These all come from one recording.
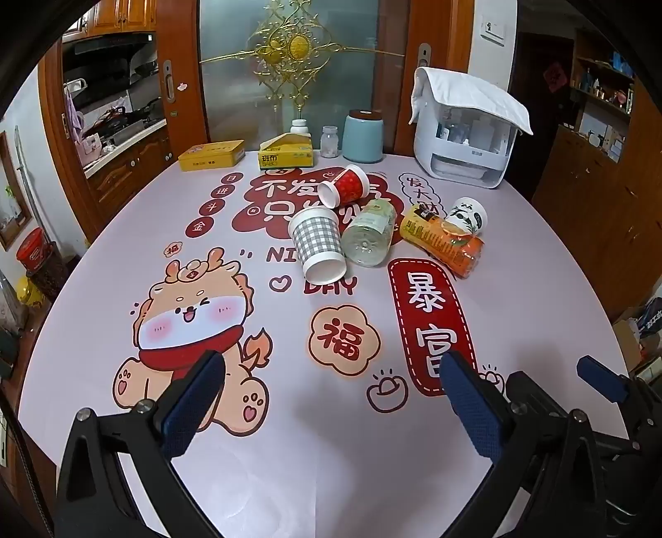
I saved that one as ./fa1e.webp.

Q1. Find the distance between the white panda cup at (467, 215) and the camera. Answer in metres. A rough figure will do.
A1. 0.37m.

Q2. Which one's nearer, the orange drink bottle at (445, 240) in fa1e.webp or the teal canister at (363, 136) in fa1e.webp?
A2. The orange drink bottle.

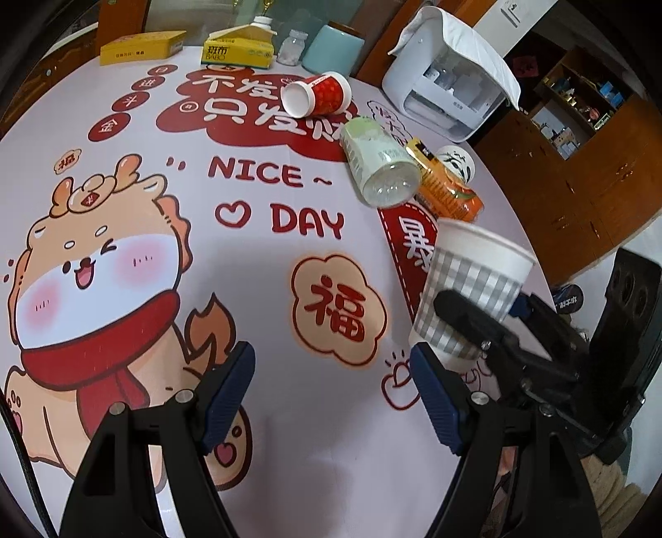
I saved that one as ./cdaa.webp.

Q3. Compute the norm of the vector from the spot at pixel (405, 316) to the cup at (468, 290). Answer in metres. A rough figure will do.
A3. 0.09m.

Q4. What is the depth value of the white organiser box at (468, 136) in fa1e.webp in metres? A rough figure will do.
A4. 0.51m.

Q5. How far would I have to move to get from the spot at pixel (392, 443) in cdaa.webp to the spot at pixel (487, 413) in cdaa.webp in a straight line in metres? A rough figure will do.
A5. 0.13m.

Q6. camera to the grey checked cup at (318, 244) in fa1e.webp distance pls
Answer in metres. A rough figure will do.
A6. 0.30m.

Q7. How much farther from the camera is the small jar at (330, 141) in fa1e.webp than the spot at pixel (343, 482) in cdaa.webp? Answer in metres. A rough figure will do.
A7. 0.48m.

